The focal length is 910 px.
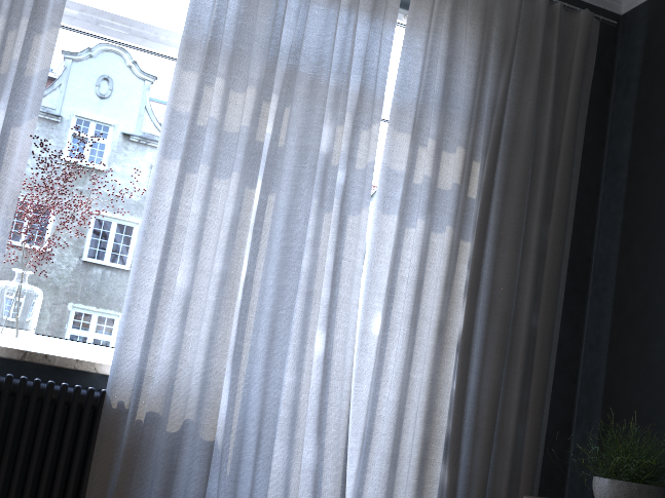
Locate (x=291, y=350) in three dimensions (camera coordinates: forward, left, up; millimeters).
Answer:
(3483, 156, -389)

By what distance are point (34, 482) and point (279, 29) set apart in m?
1.93

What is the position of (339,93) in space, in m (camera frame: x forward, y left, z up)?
(3.66, -0.03, 0.62)

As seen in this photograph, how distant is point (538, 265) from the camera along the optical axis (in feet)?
12.7

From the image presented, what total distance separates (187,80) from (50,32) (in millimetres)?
511

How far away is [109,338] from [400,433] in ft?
4.00

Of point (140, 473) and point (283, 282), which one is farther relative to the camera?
point (283, 282)

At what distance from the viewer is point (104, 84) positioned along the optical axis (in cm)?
380

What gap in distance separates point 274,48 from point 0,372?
159 cm

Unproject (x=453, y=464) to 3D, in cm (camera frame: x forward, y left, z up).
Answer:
(362, -49, -87)

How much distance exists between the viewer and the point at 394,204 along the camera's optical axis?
3.73 metres

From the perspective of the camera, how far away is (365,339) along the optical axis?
3.60 metres

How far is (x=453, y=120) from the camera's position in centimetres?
383

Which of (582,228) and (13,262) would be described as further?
(582,228)

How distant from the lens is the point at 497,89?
3.96 metres

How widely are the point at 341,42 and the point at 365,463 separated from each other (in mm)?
1691

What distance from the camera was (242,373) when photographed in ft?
11.1

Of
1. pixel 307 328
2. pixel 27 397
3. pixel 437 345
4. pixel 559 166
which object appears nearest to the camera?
pixel 27 397

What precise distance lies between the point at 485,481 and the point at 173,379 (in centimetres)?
133

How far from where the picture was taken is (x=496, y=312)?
3.80 m

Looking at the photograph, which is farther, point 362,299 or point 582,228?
point 582,228

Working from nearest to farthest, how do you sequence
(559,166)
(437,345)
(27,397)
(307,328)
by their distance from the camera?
(27,397) → (307,328) → (437,345) → (559,166)

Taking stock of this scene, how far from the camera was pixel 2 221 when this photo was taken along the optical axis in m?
3.23
